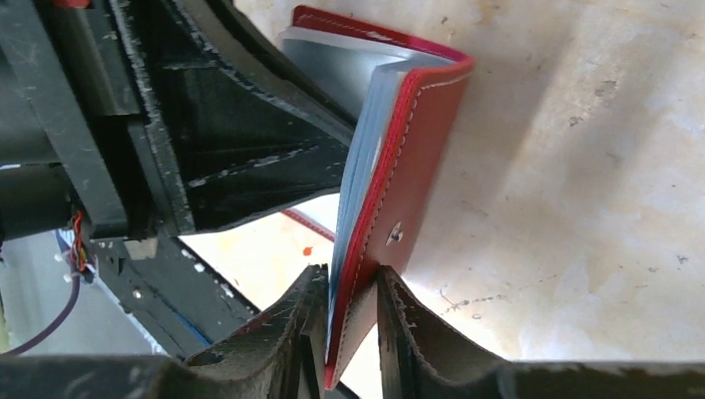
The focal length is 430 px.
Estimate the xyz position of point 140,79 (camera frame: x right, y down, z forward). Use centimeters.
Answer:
(-5.5, -3.1, 11.2)

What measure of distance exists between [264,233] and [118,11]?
172mm

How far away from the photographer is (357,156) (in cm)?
12.5

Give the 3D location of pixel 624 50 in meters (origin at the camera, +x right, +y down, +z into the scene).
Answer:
(0.083, -0.046, 0.130)

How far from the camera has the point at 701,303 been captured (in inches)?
5.19

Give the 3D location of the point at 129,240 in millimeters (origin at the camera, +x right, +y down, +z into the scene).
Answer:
(-72, 13, 139)

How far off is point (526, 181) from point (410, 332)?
0.310 feet

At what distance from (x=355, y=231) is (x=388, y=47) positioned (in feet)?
0.268

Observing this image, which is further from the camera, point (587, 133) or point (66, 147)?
point (587, 133)

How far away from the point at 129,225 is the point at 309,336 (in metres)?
0.074

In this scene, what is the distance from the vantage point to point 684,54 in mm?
121

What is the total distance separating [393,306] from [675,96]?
0.343 feet

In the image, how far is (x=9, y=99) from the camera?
0.116m

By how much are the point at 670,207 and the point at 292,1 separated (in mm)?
175

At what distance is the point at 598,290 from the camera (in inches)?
5.91

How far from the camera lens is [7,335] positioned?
75.9cm

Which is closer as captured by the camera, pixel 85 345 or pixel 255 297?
pixel 255 297

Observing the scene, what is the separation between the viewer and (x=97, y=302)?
1.483 feet

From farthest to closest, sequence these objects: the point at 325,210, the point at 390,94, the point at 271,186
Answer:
the point at 325,210 > the point at 271,186 > the point at 390,94

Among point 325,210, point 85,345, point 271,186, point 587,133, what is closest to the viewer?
point 587,133

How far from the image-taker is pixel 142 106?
0.386 feet

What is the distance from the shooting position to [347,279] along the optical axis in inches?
4.96

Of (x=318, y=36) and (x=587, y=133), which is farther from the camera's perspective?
(x=318, y=36)
